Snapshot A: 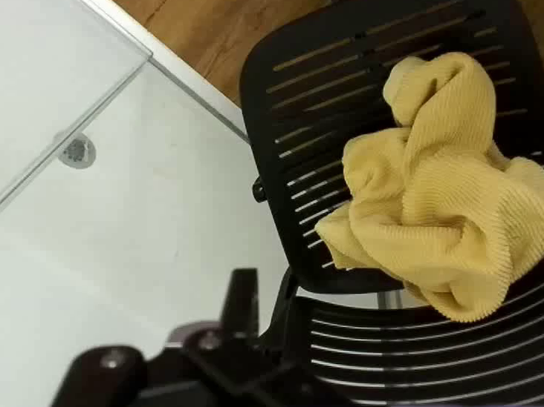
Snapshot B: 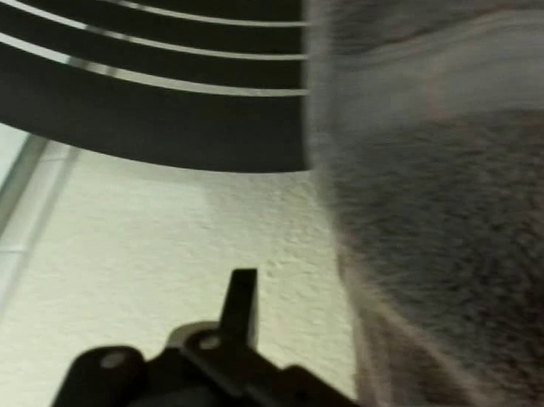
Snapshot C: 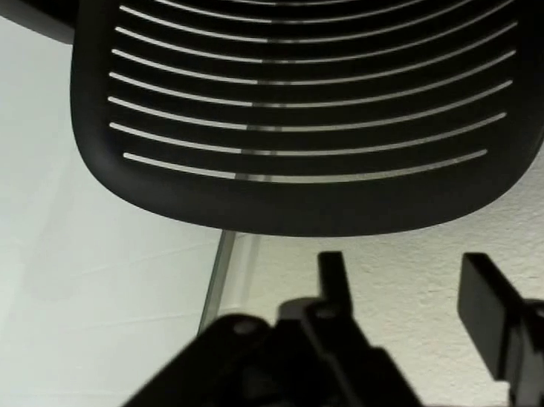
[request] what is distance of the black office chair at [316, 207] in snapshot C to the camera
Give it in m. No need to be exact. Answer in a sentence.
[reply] The photo places the black office chair at [316, 207] in snapshot C at a depth of 0.53 m.
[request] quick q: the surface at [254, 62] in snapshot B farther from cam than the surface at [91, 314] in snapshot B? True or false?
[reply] False
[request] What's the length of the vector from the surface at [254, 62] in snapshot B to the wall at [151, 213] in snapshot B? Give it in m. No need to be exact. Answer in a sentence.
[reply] Taking depth into account, the surface at [254, 62] in snapshot B and the wall at [151, 213] in snapshot B are 0.18 m apart.
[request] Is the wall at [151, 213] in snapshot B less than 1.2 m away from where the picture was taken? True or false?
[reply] True
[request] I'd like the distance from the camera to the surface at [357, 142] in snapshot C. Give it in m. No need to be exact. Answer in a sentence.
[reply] The depth of the surface at [357, 142] in snapshot C is 0.55 m.
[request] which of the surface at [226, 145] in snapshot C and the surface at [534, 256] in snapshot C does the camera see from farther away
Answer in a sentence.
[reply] Looking at the surface at [226, 145] in snapshot C and the surface at [534, 256] in snapshot C, the one further back is the surface at [226, 145] in snapshot C.
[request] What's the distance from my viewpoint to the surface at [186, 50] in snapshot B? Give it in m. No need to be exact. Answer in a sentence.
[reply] The surface at [186, 50] in snapshot B has a depth from the camera of 0.41 m.
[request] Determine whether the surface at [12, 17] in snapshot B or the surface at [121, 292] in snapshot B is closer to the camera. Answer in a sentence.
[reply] Comparing how far the surface at [12, 17] in snapshot B and the surface at [121, 292] in snapshot B are from the camera, the nearer is the surface at [12, 17] in snapshot B.
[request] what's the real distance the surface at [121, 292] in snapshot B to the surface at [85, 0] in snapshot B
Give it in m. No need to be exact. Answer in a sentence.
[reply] The real-world distance between the surface at [121, 292] in snapshot B and the surface at [85, 0] in snapshot B is approximately 0.23 m.
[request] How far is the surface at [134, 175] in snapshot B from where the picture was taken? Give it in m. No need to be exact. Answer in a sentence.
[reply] The distance from the camera to the surface at [134, 175] in snapshot B is 0.53 m.
